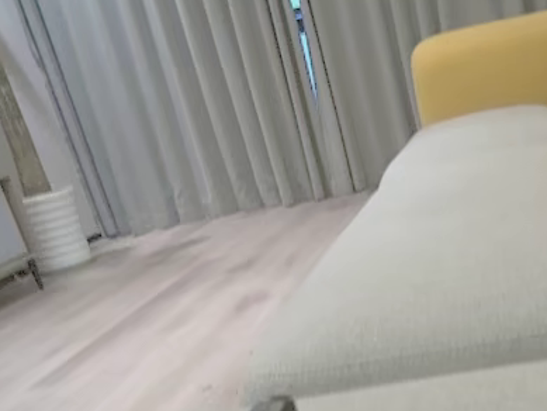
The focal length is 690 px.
Of the two, the spot at pixel (x=364, y=339) and the spot at pixel (x=68, y=73), the farther is the spot at pixel (x=68, y=73).
Of the spot at pixel (x=208, y=135) and the spot at pixel (x=525, y=42), the more remote from the camera is the spot at pixel (x=208, y=135).
The z-distance from the camera to the spot at pixel (x=288, y=72) is 396 centimetres.
The spot at pixel (x=104, y=20) has a depth from the camera of 421 centimetres.
The spot at pixel (x=364, y=339) and the spot at pixel (x=104, y=20) are 383 centimetres apart.
The camera sees the spot at pixel (x=59, y=107) at a depth of 437 centimetres.
A straight line from the spot at pixel (x=288, y=72) to the spot at pixel (x=208, y=135) would be 58 centimetres long.
